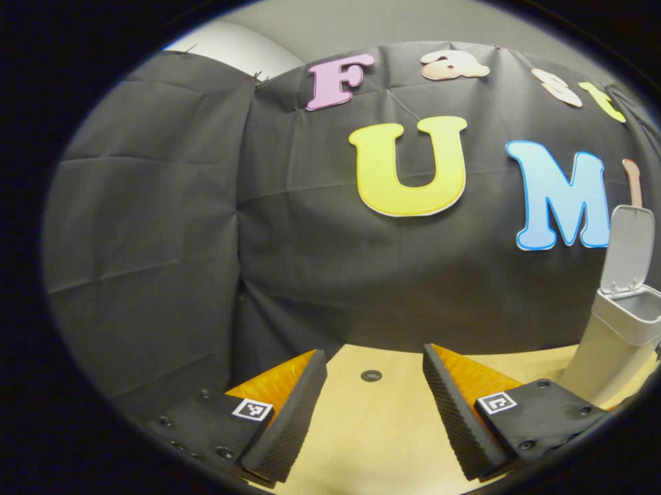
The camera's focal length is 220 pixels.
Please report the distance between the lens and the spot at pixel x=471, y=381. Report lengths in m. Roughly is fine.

~0.08 metres

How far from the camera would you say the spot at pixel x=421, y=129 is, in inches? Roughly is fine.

~21 inches

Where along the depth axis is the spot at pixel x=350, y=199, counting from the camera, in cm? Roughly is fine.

~64 centimetres

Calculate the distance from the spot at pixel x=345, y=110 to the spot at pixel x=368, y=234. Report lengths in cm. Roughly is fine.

~53 centimetres

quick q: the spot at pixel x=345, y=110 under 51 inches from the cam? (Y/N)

Y

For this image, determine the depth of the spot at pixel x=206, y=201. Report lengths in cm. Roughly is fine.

~74 centimetres

